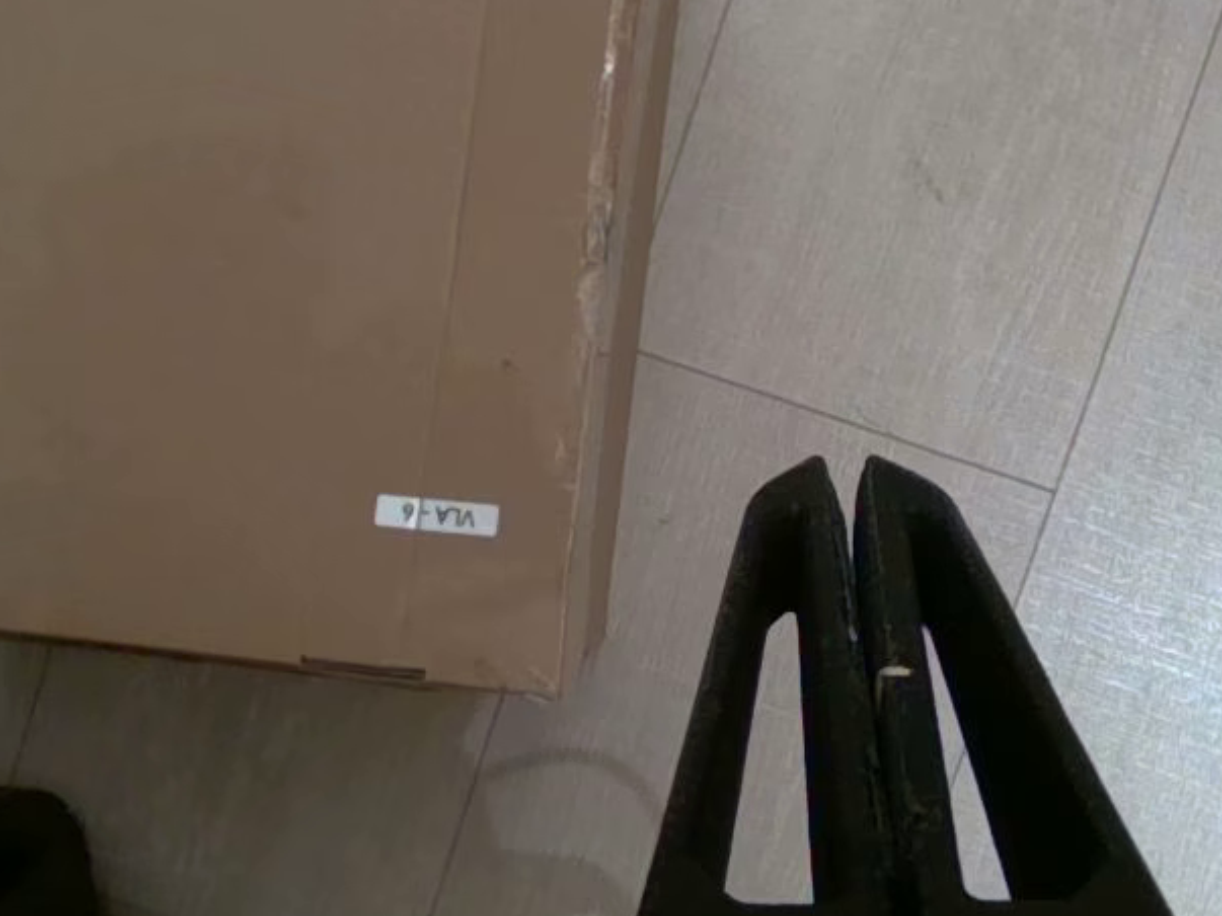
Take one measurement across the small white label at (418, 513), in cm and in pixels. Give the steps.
Real size ≈ 4.2 cm
Edges: (375, 510), (496, 521)
Size in the image = √((496 - 375)² + (521 - 510)²) = 121 px
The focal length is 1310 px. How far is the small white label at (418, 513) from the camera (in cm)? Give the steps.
Depth = focal length × real size / size in the image = 1310 × 4.2 / 121 = 45.5 cm
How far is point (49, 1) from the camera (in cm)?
45.6
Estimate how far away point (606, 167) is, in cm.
45.9
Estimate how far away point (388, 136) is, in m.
0.457
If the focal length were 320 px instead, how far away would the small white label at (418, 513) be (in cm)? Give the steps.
Depth = focal length × real size / size in the image = 320 × 4.2 / 121 = 11.1 cm
